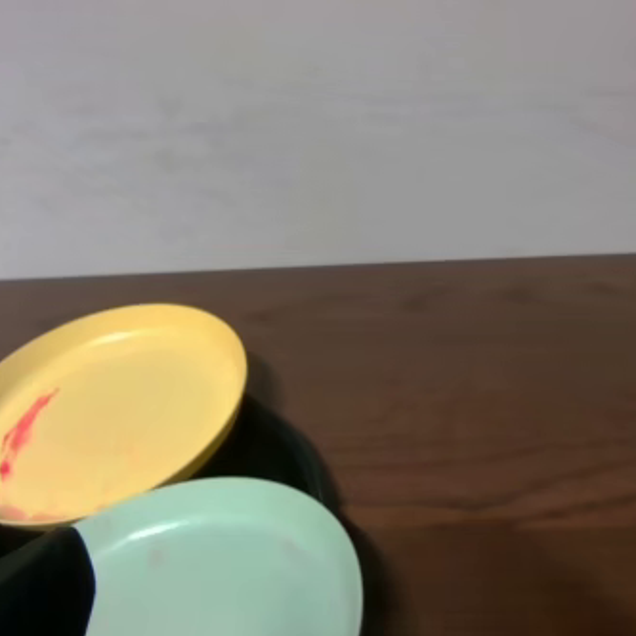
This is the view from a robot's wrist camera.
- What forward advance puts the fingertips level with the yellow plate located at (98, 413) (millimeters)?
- About 270 millimeters, forward only.
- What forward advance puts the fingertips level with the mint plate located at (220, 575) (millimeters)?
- About 144 millimeters, forward only.
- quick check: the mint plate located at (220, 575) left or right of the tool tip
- Should be left.
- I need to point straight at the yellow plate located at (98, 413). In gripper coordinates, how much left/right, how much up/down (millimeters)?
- Go 183 millimeters to the left and 137 millimeters down.
